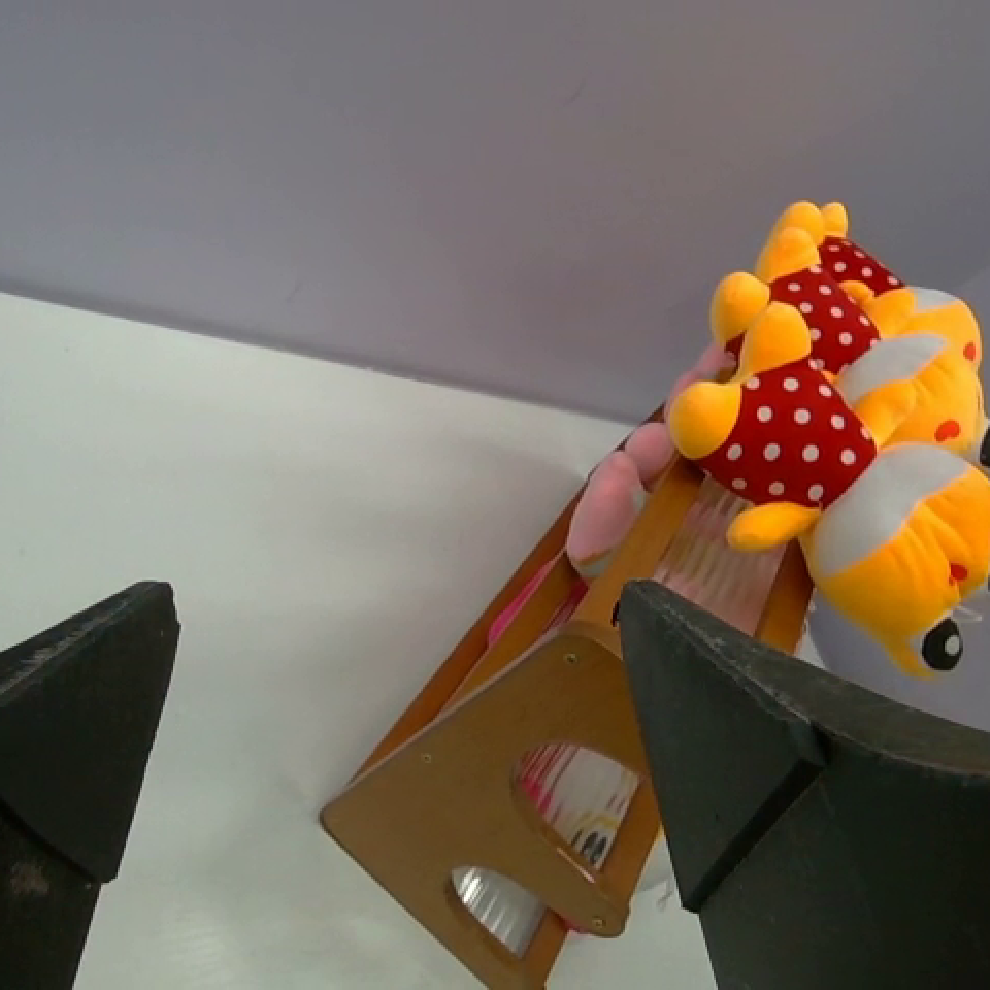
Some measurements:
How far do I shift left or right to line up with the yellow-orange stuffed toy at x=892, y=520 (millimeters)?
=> 232 millimeters right.
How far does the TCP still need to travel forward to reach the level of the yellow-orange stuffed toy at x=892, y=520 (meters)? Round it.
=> 0.16 meters ahead.
